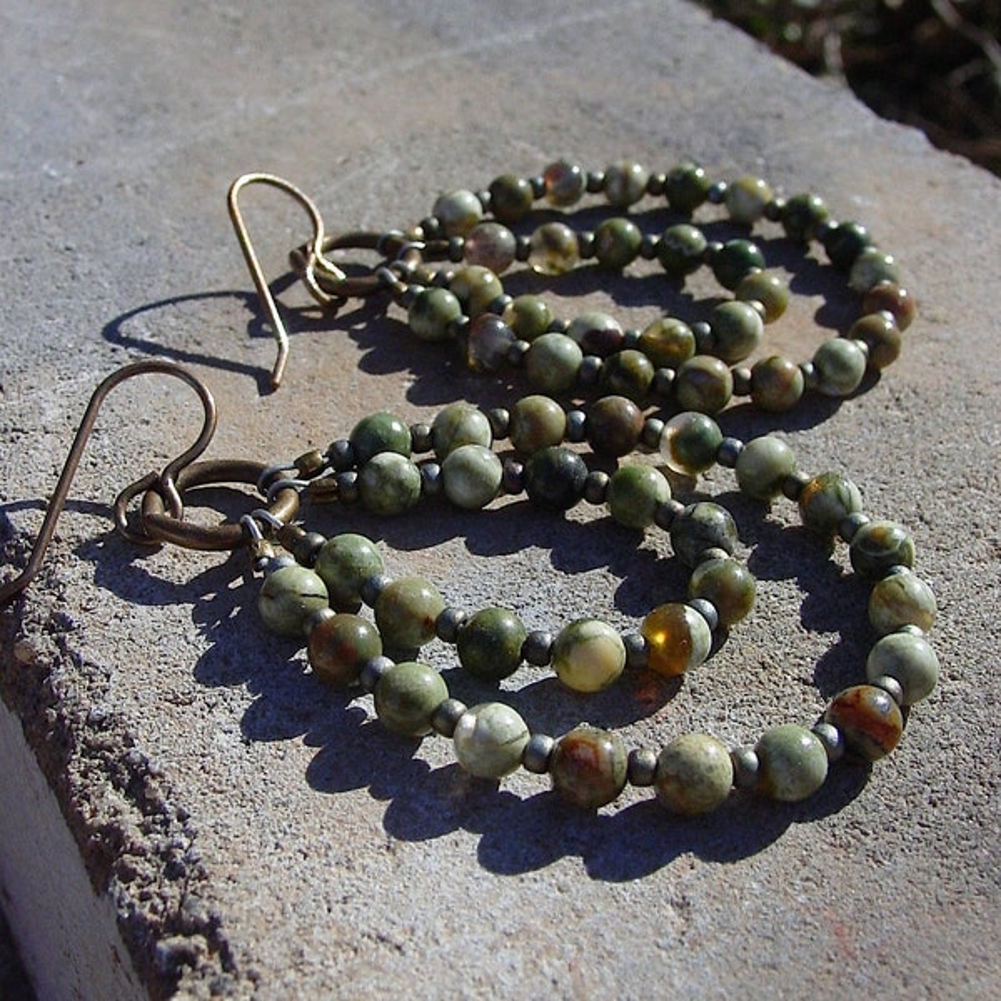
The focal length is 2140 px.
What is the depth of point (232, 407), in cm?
14.9
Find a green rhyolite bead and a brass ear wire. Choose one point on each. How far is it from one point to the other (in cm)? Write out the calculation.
Green rhyolite bead: pixel (589, 766), depth ~ 12.0 cm
Brass ear wire: pixel (307, 266), depth ~ 15.8 cm
Offset across the image ~ 3.8 cm
Depth offset = 15.8 - 12.0 = 3.8 cm
Total distance = sqrt(offset across the image**2 + depth offset**2) = sqrt(3.8**2 + 3.8**2) = 5.4 cm
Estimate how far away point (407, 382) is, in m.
0.153
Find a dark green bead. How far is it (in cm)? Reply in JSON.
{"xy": [491, 644], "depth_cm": 12.7}
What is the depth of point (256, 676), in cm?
12.8
